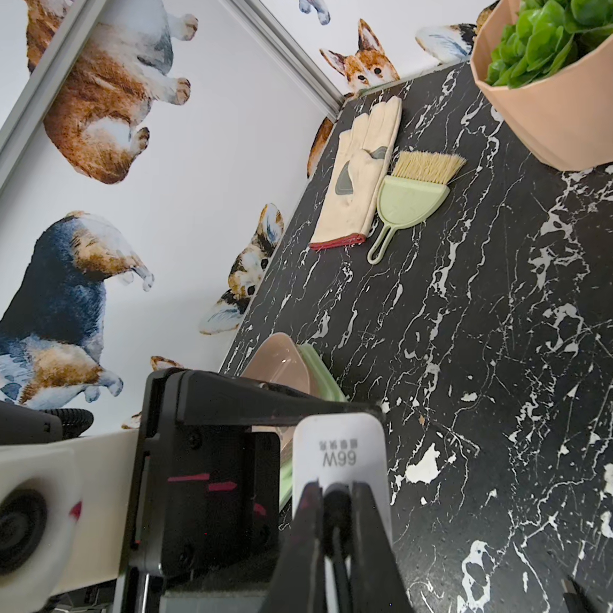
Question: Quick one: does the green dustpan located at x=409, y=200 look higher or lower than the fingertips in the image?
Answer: The green dustpan located at x=409, y=200 is higher in the image.

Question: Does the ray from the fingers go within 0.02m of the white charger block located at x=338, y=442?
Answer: yes

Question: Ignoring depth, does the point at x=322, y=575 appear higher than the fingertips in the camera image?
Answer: No.

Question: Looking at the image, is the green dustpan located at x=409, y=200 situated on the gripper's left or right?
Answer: Right, judging by the image.

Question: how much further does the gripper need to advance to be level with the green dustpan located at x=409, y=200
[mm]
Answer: Approximately 421mm.

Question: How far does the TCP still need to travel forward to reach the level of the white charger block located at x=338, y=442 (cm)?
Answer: Approx. 1.0cm.

